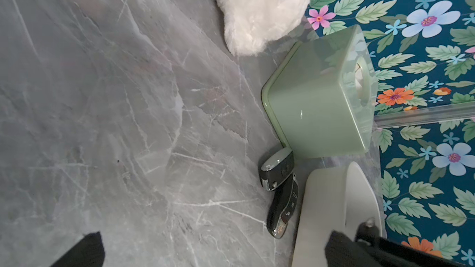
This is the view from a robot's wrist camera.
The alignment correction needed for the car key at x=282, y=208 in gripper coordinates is 76 millimeters to the right and 136 millimeters down.
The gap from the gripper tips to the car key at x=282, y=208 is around 209 millimeters.
